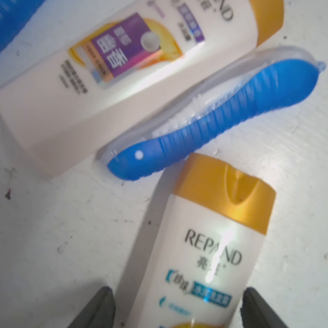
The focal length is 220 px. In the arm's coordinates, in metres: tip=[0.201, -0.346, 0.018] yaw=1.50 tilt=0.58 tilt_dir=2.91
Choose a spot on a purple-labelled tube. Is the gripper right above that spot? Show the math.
Purple-labelled tube: pixel (130, 71)
Where the gripper would land: (166, 292)
Error right in the image ≈ -0.016 m
Error up in the image ≈ 0.080 m
Image right, in the arm's axes = (cos(yaw), sin(yaw)) = (cos(1.50), sin(1.50)) = (0.071, 0.997)
Image up, in the arm's axes = (-sin(yaw), cos(yaw)) = (-0.997, 0.071)
Move = error right × image right + error up × image up = -0.016 × (0.071, 0.997) + 0.080 × (-0.997, 0.071) = (-0.081, -0.010) m
Goal = tip + move = (0.201, -0.346) + (-0.081, -0.010) = (0.120, -0.356) m
Distance to move = √((-0.081)² + (-0.010)²) = 0.082 m
Lined up (within 0.02 m)? 0.082 ≥ 0.02, so no
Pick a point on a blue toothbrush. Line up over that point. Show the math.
Blue toothbrush: pixel (208, 118)
Where the gripper would land: (166, 292)
Error right in the image ≈ 0.015 m
Error up in the image ≈ 0.068 m
Image right, in the arm's axes = (cos(yaw), sin(yaw)) = (cos(1.50), sin(1.50)) = (0.071, 0.997)
Image up, in the arm's axes = (-sin(yaw), cos(yaw)) = (-0.997, 0.071)
Move = error right × image right + error up × image up = 0.015 × (0.071, 0.997) + 0.068 × (-0.997, 0.071) = (-0.067, 0.020) m
Goal = tip + move = (0.201, -0.346) + (-0.067, 0.020) = (0.134, -0.326) m
Distance to move = √((-0.067)² + 0.020²) = 0.070 m
Lined up already (within 0.02 m)? 0.070 ≥ 0.02, so no
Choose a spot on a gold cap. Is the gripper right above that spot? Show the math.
Gold cap: pixel (222, 193)
Where the gripper would land: (166, 292)
Error right in the image ≈ 0.018 m
Error up in the image ≈ 0.040 m
Image right, in the arm's axes = (cos(yaw), sin(yaw)) = (cos(1.50), sin(1.50)) = (0.071, 0.997)
Image up, in the arm's axes = (-sin(yaw), cos(yaw)) = (-0.997, 0.071)
Move = error right × image right + error up × image up = 0.018 × (0.071, 0.997) + 0.040 × (-0.997, 0.071) = (-0.039, 0.021) m
Goal = tip + move = (0.201, -0.346) + (-0.039, 0.021) = (0.162, -0.325) m
Distance to move = √((-0.039)² + 0.021²) = 0.044 m
Lined up (within 0.02 m)? 0.044 ≥ 0.02, so no
